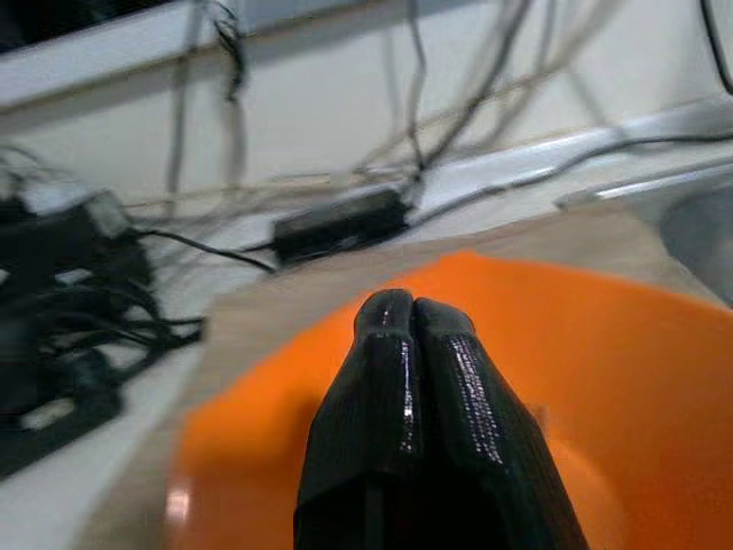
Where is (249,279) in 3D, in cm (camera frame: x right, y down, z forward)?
(-11.8, 0.3, 44.7)

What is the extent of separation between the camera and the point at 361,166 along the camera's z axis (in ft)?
1.551

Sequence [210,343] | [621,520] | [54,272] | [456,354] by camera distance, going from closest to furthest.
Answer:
[456,354], [621,520], [210,343], [54,272]

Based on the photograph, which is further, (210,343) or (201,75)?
(201,75)

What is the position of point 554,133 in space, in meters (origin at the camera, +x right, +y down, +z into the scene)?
(0.190, -0.147, 0.478)

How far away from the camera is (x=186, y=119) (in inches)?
18.22

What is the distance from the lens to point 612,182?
43.2cm

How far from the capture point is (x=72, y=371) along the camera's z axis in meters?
0.319

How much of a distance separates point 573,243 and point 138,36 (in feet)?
1.346

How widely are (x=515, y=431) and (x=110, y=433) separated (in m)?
0.313

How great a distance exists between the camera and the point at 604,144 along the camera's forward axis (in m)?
0.472

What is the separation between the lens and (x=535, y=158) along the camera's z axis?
478mm

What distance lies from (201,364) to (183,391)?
0.024m

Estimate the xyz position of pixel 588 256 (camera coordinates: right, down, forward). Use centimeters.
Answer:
(15.2, -1.4, 32.3)

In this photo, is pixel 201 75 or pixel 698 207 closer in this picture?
pixel 698 207

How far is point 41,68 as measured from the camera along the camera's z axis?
42.8 centimetres

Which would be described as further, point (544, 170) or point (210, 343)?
point (544, 170)

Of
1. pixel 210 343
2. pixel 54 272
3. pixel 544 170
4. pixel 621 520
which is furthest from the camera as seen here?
pixel 544 170

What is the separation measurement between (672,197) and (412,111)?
0.242m

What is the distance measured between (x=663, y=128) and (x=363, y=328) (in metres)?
0.506

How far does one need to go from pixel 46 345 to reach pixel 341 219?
0.260 m

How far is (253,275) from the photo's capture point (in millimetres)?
449

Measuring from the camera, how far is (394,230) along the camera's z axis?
453 millimetres
